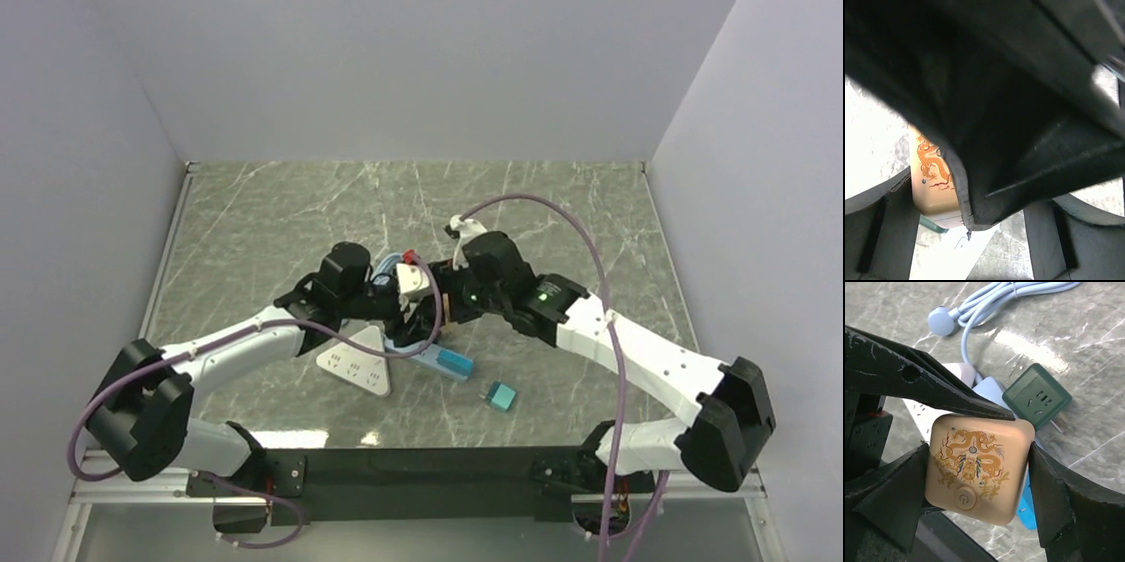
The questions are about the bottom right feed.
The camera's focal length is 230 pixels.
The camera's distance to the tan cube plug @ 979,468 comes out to 12.5 cm.
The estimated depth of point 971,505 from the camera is 12.7 cm.
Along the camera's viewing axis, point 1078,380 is 27.9 cm out.
